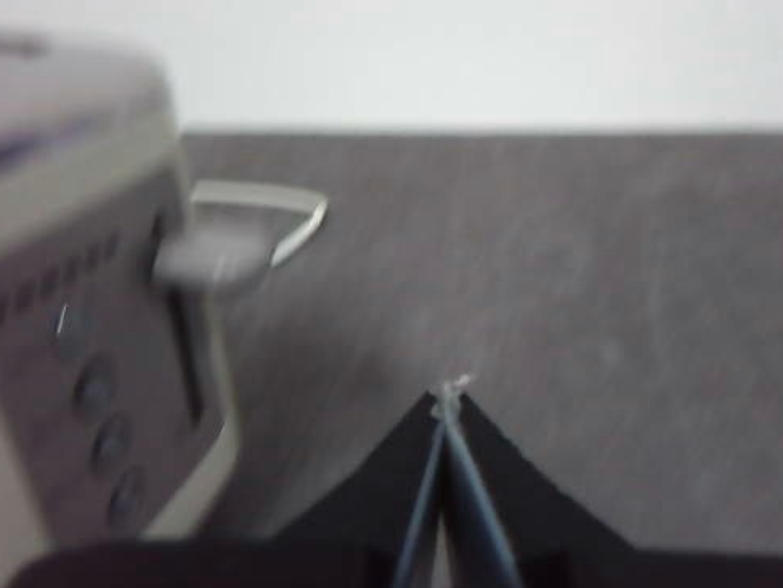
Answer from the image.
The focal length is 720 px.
how far is the grey button near (97, 381) away from the gripper tips
Round it. Don't use digits. Answer: Twelve centimetres
how far is the toaster away from the gripper tips
Round it. Don't use digits. Answer: Twelve centimetres
